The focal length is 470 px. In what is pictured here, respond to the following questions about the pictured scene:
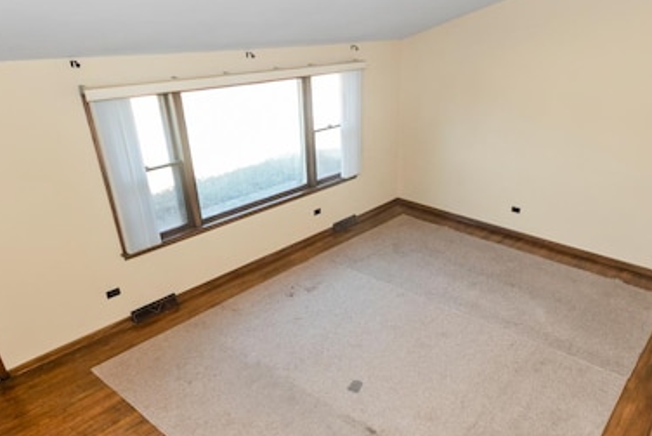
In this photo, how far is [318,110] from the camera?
506 cm

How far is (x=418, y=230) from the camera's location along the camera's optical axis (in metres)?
5.37

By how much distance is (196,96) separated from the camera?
405 cm

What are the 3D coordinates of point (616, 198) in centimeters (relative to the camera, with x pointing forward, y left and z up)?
(420, -277, 18)

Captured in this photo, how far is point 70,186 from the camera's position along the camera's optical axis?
11.3ft

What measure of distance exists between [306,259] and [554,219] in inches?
103

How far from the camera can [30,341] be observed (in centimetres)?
345

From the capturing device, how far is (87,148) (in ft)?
11.4

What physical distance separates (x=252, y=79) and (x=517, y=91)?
8.46ft

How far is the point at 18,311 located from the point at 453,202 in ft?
14.2

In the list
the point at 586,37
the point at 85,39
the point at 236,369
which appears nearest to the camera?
the point at 85,39

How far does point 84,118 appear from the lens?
3415 millimetres

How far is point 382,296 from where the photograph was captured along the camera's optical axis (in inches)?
162

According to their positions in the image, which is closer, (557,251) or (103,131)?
(103,131)

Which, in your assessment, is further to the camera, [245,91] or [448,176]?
[448,176]

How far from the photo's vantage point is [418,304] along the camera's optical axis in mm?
3938

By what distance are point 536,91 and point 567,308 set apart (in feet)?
7.00

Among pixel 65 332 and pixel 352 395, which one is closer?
pixel 352 395

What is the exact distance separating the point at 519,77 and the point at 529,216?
55.9 inches

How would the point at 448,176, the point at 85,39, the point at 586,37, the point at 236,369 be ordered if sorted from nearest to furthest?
the point at 85,39 → the point at 236,369 → the point at 586,37 → the point at 448,176

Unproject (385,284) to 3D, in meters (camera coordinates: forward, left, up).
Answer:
(4.30, -0.57, -0.63)

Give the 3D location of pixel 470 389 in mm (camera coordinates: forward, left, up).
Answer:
(2964, -982, -1162)

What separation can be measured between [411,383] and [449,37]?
12.1 ft
